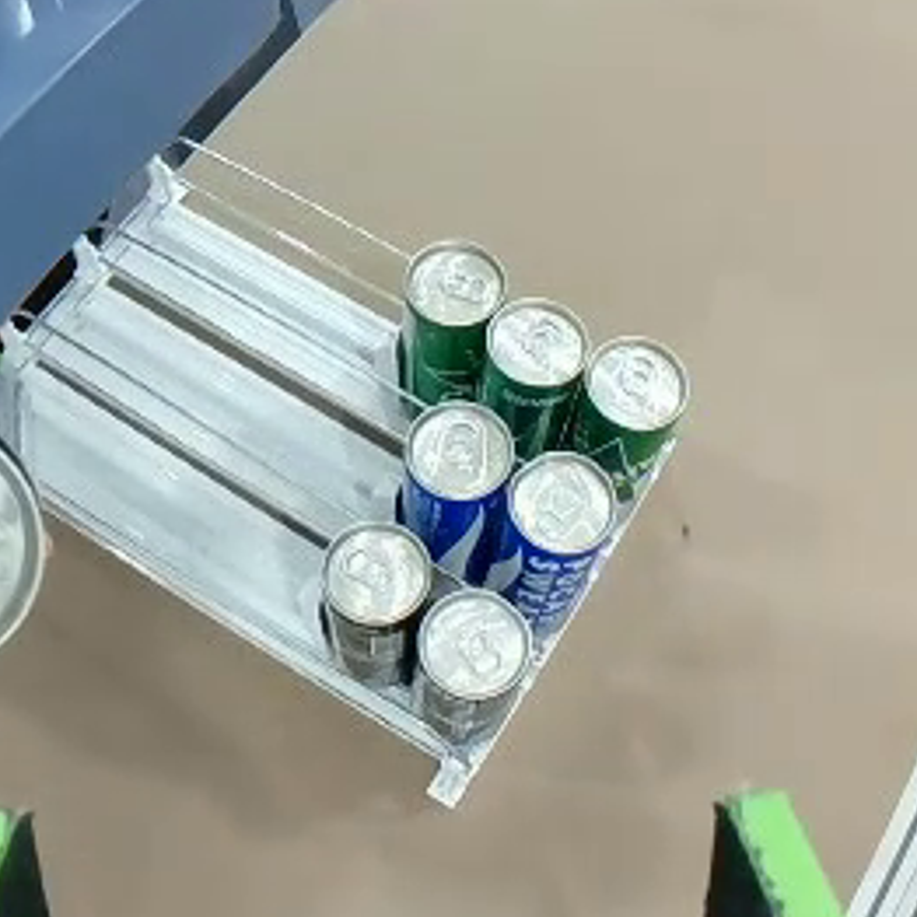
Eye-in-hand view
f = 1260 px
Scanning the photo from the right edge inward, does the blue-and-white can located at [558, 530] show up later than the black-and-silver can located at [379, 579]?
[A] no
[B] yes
[A] no
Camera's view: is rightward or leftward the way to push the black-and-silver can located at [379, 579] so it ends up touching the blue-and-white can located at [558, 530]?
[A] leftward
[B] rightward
[B] rightward
